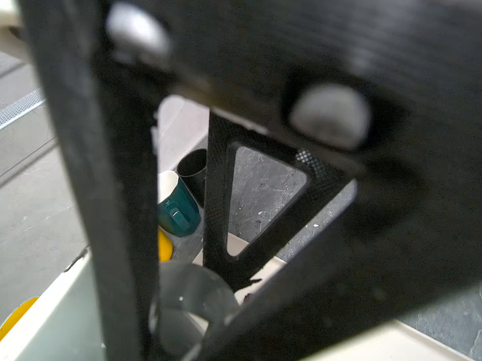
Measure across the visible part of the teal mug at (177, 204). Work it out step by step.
Real span ≈ 12.0 cm
Edges: (176, 174), (180, 236)
Span in the image = √((180 − 176)² + (236 − 174)²) = 62 px
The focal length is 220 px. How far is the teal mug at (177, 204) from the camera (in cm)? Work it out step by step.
Distance = focal length × real span ÷ span in the image = 220 × 12.0 ÷ 62 = 42.6 cm
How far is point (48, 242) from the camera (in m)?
0.496
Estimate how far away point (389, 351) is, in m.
0.233
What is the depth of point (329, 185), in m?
0.087
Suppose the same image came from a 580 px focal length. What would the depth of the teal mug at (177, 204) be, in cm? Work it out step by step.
Distance = focal length × real span ÷ span in the image = 580 × 12.0 ÷ 62 = 112.3 cm
